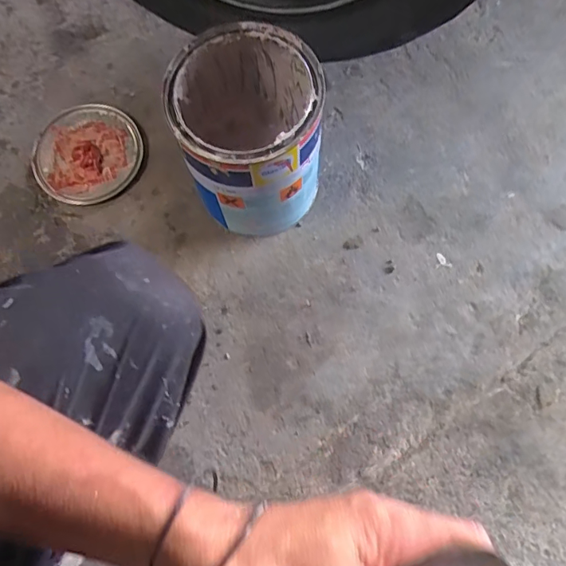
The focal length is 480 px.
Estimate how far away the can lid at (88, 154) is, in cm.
69.1
